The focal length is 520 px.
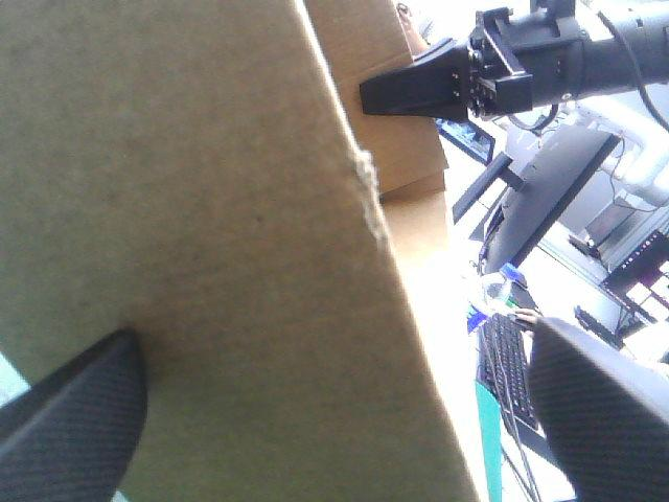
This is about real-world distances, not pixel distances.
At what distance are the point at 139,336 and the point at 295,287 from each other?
0.127ft

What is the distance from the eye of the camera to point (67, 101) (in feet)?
0.323

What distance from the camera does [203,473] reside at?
0.129 meters

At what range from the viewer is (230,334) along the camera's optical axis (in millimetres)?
113

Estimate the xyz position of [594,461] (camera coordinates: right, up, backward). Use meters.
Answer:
(0.048, -0.043, -0.095)

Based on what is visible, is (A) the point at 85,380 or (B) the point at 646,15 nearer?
(A) the point at 85,380

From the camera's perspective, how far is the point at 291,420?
119 mm

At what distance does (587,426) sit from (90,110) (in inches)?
4.32

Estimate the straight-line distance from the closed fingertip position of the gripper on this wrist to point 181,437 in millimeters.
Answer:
43

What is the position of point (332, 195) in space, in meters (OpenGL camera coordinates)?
(0.001, 0.006, -0.098)

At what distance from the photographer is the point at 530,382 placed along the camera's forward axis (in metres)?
0.120

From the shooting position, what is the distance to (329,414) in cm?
11.7

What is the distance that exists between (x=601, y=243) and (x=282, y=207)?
380.2cm

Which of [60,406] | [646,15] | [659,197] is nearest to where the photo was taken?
[60,406]

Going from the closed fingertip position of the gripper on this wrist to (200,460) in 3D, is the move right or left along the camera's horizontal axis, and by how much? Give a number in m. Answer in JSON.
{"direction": "left", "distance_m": 0.033}

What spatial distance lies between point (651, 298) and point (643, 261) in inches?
8.96

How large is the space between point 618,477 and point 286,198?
75 mm

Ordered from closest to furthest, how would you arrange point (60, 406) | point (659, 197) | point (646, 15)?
point (60, 406) < point (646, 15) < point (659, 197)

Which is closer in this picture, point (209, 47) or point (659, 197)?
point (209, 47)

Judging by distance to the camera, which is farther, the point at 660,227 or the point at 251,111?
the point at 660,227

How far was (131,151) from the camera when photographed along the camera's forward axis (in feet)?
0.329

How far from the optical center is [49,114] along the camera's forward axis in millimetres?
100

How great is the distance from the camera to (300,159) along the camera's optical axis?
0.096 meters

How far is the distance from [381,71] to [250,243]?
0.290 metres

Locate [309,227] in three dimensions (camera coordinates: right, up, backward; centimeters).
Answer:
(-0.4, 0.0, -10.1)

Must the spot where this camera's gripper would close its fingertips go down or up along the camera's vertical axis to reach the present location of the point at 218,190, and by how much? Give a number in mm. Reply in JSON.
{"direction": "up", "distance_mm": 38}

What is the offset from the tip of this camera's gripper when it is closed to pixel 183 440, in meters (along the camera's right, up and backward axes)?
(-0.037, -0.021, -0.006)
